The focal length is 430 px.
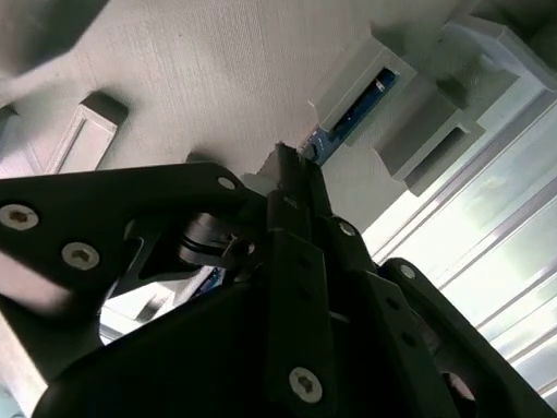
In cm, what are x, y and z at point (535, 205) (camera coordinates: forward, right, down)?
(21.1, 12.4, -0.2)

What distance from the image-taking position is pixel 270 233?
0.10m

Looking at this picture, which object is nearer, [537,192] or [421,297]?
[421,297]

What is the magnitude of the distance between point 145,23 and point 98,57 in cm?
2.4

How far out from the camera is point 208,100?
177 millimetres

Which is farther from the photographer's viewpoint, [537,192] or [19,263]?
[537,192]

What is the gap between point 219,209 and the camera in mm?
111

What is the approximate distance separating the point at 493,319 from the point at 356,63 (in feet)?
0.57

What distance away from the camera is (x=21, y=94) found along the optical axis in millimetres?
174

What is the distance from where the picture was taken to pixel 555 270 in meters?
0.23

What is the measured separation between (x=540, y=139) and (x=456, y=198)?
0.04 meters

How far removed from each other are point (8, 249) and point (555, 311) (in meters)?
0.27

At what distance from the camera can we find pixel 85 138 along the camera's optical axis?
6.86 inches

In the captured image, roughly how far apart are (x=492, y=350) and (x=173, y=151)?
5.54 inches

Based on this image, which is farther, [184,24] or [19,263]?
[184,24]

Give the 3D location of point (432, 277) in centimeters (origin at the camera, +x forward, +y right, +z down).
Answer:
(23.4, 8.2, 3.7)

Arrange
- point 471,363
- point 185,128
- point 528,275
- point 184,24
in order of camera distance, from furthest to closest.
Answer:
point 528,275 > point 185,128 > point 184,24 > point 471,363

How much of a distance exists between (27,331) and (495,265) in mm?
224

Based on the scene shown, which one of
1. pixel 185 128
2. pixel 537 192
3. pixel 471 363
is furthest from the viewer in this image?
pixel 537 192

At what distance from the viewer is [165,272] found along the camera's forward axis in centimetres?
10.8

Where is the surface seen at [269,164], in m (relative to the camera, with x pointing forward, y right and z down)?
(0.157, -0.003, -0.016)

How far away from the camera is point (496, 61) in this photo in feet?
0.54

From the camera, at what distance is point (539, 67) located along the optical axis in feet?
0.44
